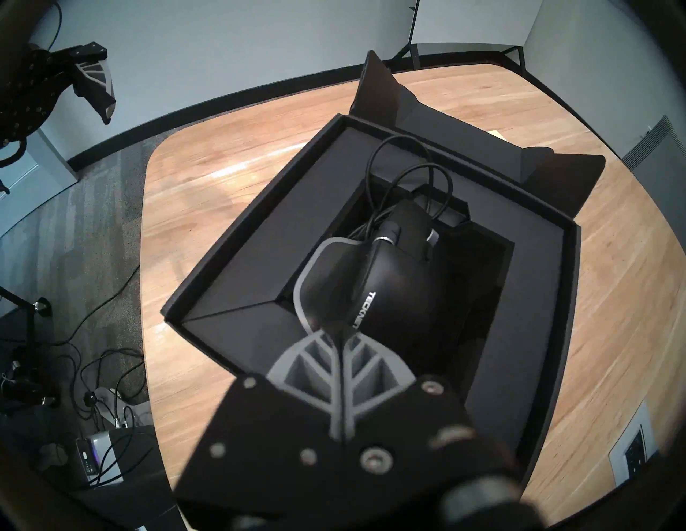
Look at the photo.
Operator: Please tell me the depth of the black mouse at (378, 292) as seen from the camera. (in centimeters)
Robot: 12.6 cm
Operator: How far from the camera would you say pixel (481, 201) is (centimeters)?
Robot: 19.5 cm
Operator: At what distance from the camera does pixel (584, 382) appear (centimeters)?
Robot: 26.7 cm
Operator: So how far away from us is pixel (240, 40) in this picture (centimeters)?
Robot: 127.0 cm
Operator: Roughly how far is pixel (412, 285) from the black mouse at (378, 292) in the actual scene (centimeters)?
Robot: 2.0 cm
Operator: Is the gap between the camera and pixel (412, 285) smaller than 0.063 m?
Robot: no
